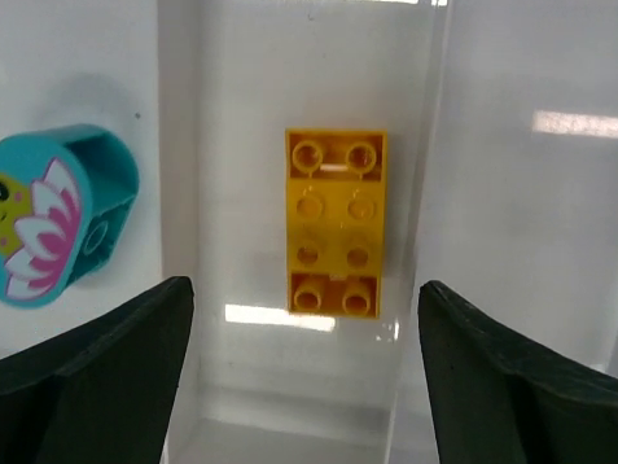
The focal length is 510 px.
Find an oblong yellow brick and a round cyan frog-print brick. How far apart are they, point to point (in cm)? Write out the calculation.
Oblong yellow brick: at (337, 226), depth: about 16.0 cm
Round cyan frog-print brick: at (42, 215), depth: about 16.1 cm
Difference across the image: about 9.4 cm
Depth difference = 16.1 - 16.0 = 0.1 cm
Total distance = sqrt(difference across the image^2 + depth difference^2) = sqrt(9.4^2 + 0.1^2) = 9.4 cm
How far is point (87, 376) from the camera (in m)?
0.085
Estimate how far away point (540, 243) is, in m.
0.173
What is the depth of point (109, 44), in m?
0.174
